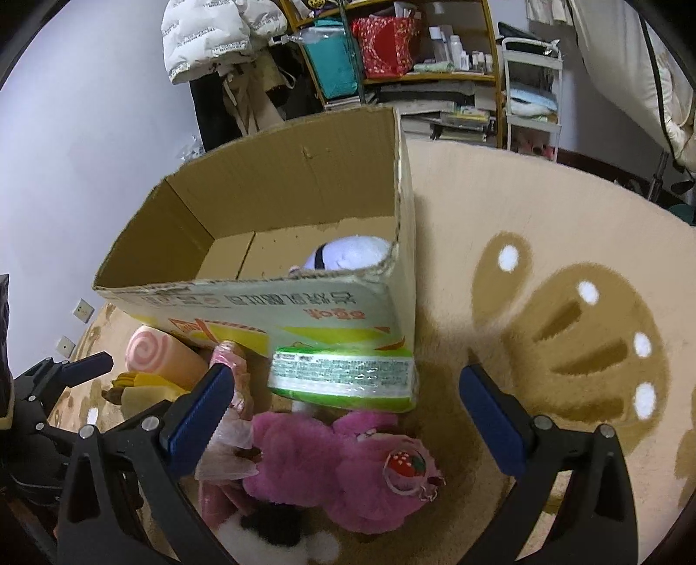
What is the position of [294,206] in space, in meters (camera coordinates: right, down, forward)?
(-0.051, -0.079, 0.248)

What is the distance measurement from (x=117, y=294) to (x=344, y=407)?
16.9 centimetres

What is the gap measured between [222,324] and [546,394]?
0.673 ft

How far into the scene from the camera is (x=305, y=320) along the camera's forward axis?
0.117 metres

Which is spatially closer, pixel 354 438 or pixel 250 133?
pixel 354 438

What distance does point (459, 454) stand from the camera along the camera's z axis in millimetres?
126

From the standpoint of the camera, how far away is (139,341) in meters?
0.187

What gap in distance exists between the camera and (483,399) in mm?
81

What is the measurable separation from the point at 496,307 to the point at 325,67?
0.994 metres

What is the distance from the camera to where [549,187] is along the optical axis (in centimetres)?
22.6

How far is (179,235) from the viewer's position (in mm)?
252

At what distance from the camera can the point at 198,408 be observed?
0.237ft

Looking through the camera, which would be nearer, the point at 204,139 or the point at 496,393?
the point at 496,393

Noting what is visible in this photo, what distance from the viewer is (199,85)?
0.714 metres

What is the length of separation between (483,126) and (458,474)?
3.369ft

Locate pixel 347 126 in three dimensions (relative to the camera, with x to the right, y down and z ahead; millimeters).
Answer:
(0, -119, 171)

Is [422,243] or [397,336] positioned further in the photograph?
[422,243]

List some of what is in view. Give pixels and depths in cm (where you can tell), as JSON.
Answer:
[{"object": "beige rug", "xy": [565, 283], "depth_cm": 16.1}, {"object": "white-and-lilac plush", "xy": [348, 257], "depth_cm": 15.8}, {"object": "pink-swirl roll plush", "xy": [160, 354], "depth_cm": 17.1}, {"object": "small white cart", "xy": [530, 87]}, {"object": "white-and-black fluffy toy", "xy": [278, 534]}, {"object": "magenta plush", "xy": [339, 469], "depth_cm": 10.9}]
